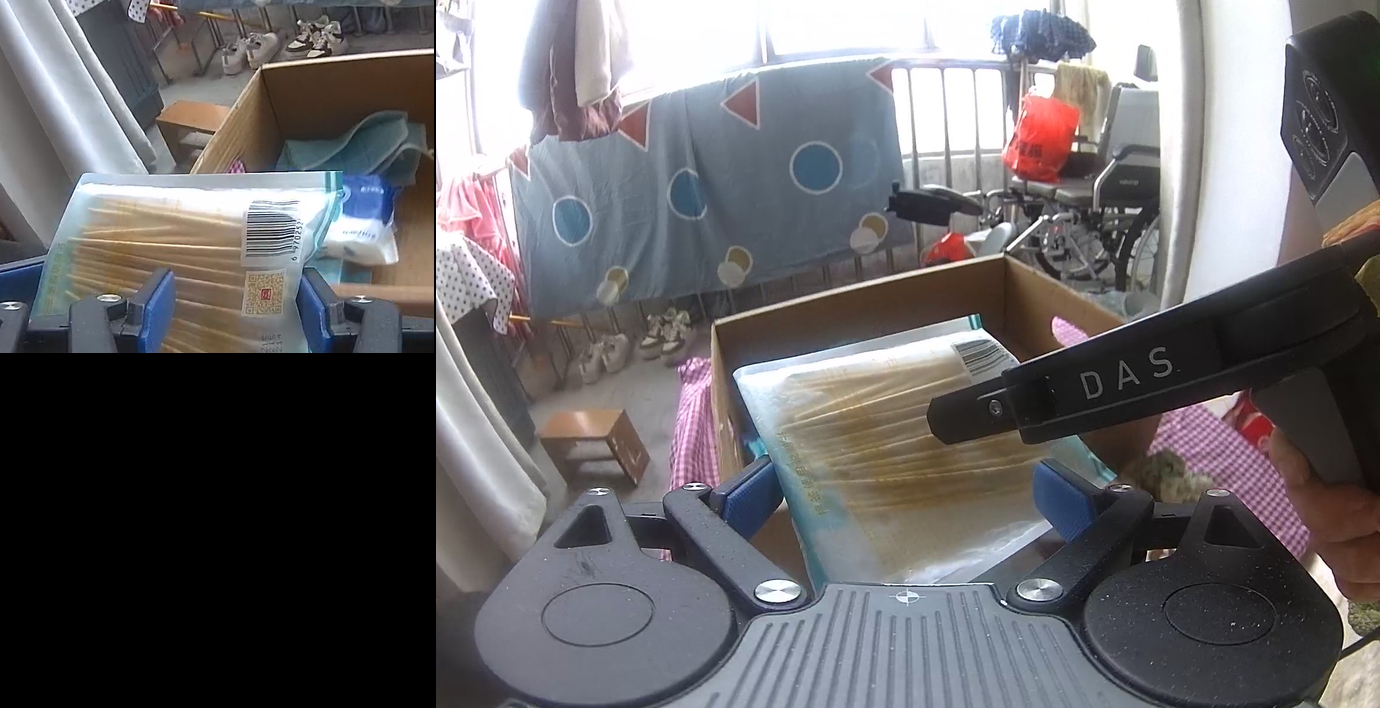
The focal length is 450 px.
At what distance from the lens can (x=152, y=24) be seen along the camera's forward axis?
2.007m

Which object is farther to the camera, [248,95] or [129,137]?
[129,137]

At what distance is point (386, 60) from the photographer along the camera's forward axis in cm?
39.3

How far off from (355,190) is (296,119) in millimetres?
128

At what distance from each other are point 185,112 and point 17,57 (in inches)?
20.29

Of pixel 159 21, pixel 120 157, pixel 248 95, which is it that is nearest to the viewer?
pixel 248 95

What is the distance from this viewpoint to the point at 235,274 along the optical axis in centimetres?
14.7

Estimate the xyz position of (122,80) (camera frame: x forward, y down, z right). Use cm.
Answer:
(153.1, -33.0, -32.9)

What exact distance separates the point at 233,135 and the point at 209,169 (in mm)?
51

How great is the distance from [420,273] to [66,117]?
3.267ft

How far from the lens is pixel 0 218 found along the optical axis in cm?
128.9

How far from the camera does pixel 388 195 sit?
36.2 cm

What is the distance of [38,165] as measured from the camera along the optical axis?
3.912ft

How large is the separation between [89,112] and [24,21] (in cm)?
30.8

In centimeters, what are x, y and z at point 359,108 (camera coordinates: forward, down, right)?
(43.5, -6.7, 14.2)

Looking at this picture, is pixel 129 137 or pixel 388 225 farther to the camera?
pixel 129 137

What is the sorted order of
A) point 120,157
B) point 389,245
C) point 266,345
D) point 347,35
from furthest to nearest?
1. point 347,35
2. point 120,157
3. point 389,245
4. point 266,345

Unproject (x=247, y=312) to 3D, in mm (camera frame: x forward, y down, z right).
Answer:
(141, 44, 9)

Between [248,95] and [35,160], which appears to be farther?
[35,160]

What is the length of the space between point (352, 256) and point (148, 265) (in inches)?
8.60

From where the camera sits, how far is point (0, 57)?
3.455 feet

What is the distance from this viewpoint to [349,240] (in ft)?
1.100

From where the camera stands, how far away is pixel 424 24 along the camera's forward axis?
1582 mm
